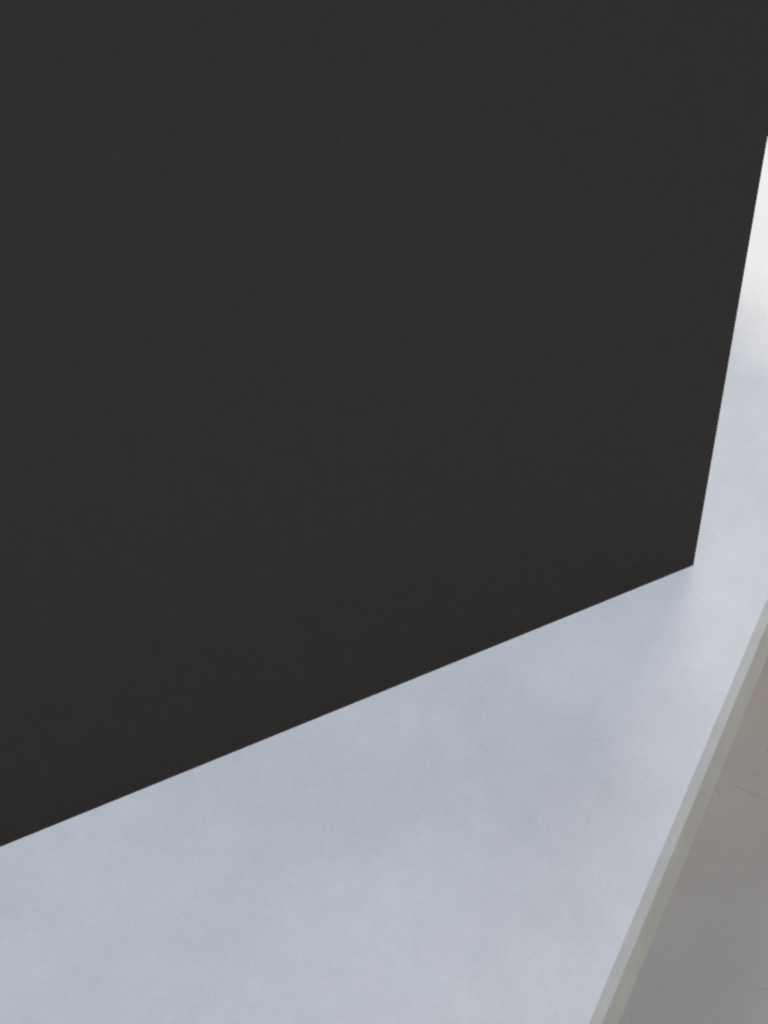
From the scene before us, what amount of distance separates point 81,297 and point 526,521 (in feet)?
0.412

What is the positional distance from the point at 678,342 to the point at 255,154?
115 millimetres

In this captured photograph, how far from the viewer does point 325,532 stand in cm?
32.6

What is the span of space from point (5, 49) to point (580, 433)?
15.5cm

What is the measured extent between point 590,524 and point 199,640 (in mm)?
94

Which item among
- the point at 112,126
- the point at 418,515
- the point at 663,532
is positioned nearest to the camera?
the point at 112,126

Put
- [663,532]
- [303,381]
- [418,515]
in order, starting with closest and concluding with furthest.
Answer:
[303,381], [418,515], [663,532]

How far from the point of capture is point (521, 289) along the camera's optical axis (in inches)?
12.24

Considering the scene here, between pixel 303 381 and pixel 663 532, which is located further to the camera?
pixel 663 532

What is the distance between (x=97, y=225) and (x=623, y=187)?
10.3 cm

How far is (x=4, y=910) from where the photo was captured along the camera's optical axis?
32.7 cm

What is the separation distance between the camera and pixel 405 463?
1.067 feet

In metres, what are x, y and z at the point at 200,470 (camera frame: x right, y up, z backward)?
(-0.033, 0.008, -0.300)

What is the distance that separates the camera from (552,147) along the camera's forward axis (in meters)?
0.293

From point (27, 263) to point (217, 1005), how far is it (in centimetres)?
14.4

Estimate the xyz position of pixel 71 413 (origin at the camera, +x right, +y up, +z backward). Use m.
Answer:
(-0.052, 0.017, -0.278)

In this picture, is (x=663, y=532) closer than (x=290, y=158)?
No

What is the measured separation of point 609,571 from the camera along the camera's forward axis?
15.01 inches

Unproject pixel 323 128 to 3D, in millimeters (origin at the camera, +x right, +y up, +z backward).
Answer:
(-10, 62, -267)

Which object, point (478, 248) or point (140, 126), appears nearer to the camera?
point (140, 126)

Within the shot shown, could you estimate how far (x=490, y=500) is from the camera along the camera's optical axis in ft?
1.131

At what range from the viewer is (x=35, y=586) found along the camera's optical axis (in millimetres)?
298

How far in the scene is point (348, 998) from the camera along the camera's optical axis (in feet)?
1.025
